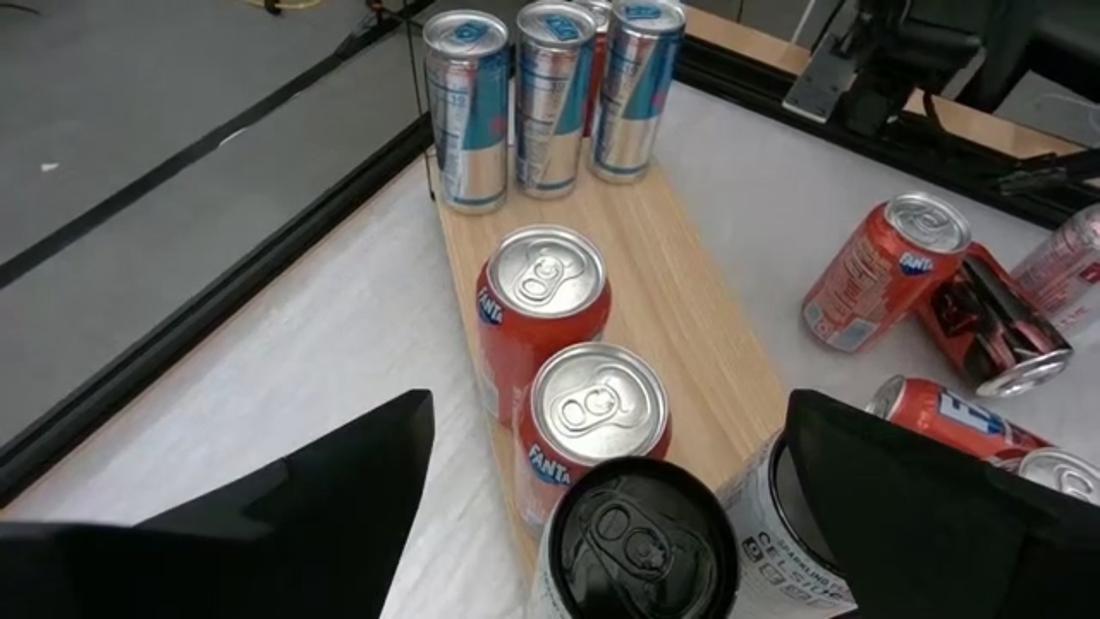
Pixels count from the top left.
Q1. In a horizontally flipped copy of this photo, which side would the red can located at (899, 257) be on compared with the slim blue-and-silver can located at (464, 33), left or right?
A1. Left

Q2. A curtain is lowered over the photo from its top edge. Which of the slim blue-and-silver can located at (464, 33) or the red can located at (899, 257) gets covered first?
A2. The slim blue-and-silver can

Q3. As a shutter curtain closes across the frame starting from the right, which is hidden last, the slim blue-and-silver can located at (464, 33) or the red can located at (899, 257)?
A3. The slim blue-and-silver can

Q4. Rejecting the object shown lower in the frame, which of the slim blue-and-silver can located at (464, 33) or the black-topped can located at (640, 547) would be chosen?
A4. The slim blue-and-silver can

Q5. Suppose the slim blue-and-silver can located at (464, 33) and the black-topped can located at (640, 547) were aligned directly in front of the lens, one behind the other. Which would hide the other, the black-topped can located at (640, 547) or the slim blue-and-silver can located at (464, 33)?
A5. The black-topped can

